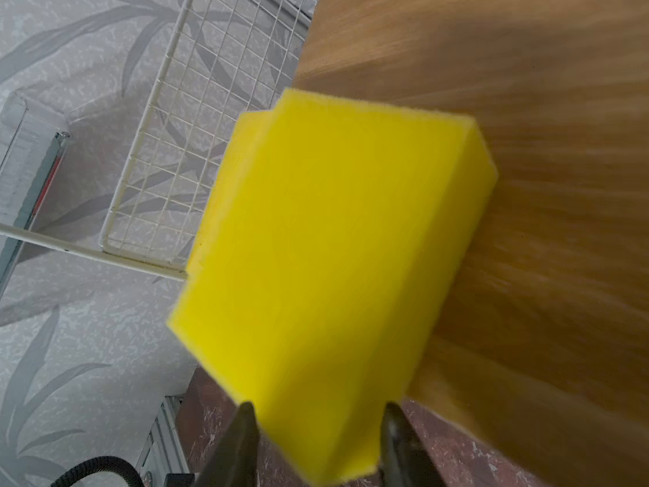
Q1. Along the approach vector, what's the offset from the TCP to the thick yellow sponge?
[1] 3.2 cm
[2] 7.3 cm
[3] 4.8 cm
[4] 11.1 cm
A1. [1]

Q2. Does the hand's line of travel pass the thick yellow sponge at a distance of 3 cm or less?
[1] Yes
[2] No
A2. [2]

